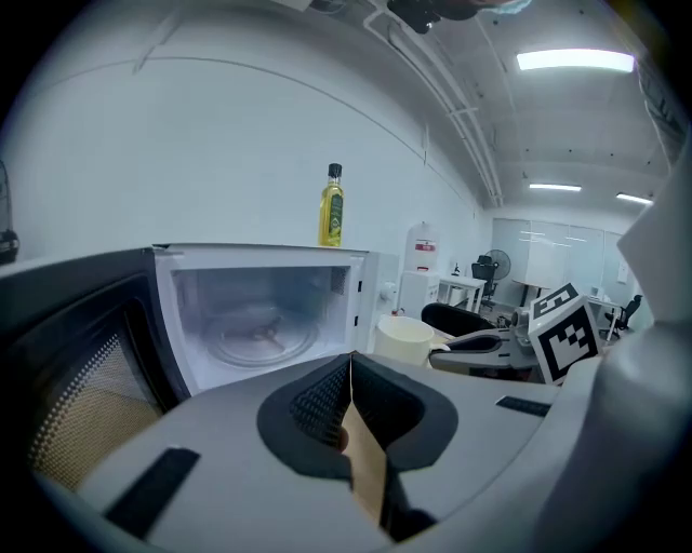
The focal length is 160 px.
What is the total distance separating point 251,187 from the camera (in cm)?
70.0

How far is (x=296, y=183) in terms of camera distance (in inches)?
32.99

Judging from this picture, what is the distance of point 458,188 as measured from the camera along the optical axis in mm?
2321

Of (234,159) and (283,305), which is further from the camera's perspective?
(234,159)

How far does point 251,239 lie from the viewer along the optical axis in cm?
75.5

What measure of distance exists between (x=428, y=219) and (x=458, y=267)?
5.021 feet

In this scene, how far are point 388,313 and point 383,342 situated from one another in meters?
0.171

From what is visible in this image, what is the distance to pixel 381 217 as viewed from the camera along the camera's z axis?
1291 mm

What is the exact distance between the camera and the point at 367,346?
1.132 ft

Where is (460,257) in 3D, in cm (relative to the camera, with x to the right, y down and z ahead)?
(211.1, -32.5, 270.2)

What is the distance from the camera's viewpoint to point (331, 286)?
14.08 inches

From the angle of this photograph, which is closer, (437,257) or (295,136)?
(295,136)

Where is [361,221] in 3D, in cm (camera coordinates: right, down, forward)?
(10.6, -39.5, 117.6)

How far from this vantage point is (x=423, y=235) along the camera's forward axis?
1461 mm

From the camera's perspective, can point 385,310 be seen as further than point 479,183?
No

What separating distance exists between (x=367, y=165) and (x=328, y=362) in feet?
4.484

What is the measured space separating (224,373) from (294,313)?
0.864 ft
